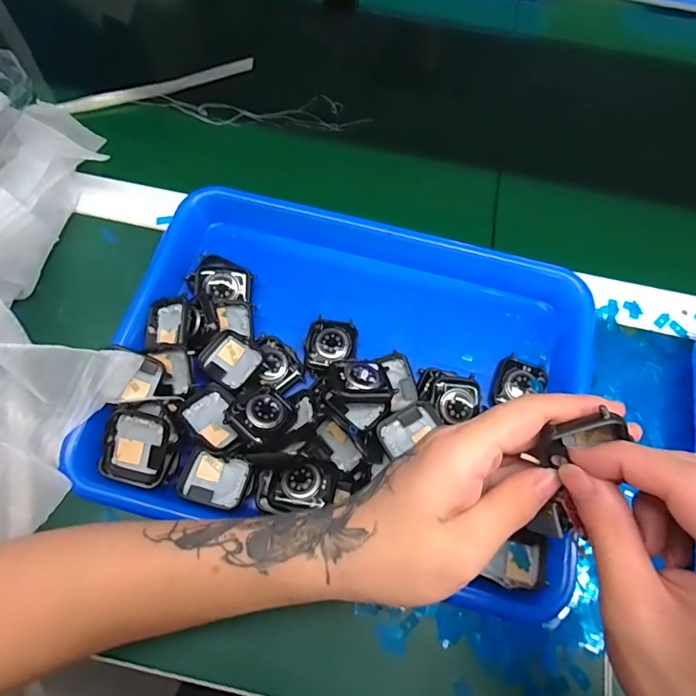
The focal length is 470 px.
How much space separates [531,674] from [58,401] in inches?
13.70

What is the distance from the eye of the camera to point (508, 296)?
14.56 inches

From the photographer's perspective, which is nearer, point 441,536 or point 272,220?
point 441,536

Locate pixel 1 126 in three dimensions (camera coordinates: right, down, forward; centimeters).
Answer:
(-25.2, -16.1, 33.8)

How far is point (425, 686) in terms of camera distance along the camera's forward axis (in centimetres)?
28.7

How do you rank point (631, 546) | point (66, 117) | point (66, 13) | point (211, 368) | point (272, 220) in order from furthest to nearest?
point (66, 13), point (66, 117), point (272, 220), point (211, 368), point (631, 546)

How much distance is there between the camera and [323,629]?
11.39 inches

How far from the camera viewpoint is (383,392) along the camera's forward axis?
0.323 meters

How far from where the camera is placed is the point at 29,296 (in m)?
0.365

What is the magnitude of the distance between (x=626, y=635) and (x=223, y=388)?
0.256m

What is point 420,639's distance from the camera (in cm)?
29.6

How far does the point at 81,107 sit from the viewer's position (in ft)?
1.451

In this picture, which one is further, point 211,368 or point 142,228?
point 142,228

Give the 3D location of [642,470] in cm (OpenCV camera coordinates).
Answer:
(11.5, 4.8, 18.1)

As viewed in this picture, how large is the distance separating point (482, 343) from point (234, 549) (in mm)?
242

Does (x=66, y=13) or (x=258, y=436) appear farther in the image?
(x=66, y=13)

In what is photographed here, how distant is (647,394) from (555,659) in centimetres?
20.0

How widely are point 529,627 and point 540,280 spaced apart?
0.794 ft

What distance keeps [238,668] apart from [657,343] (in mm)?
383

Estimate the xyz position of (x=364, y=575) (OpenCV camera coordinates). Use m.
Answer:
(0.007, 0.099, 0.202)

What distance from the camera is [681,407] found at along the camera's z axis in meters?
0.354

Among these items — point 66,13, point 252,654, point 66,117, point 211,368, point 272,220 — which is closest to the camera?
point 252,654

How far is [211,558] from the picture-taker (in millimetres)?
217
